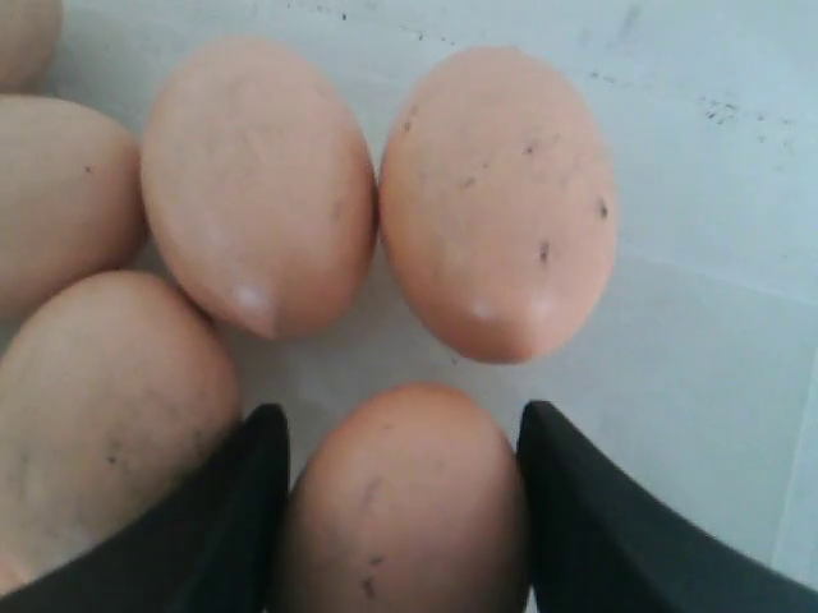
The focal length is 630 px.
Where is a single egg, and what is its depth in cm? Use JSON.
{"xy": [403, 537], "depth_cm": 8.8}
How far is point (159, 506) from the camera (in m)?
0.081
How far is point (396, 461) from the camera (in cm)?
9.3
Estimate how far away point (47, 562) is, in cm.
9.5
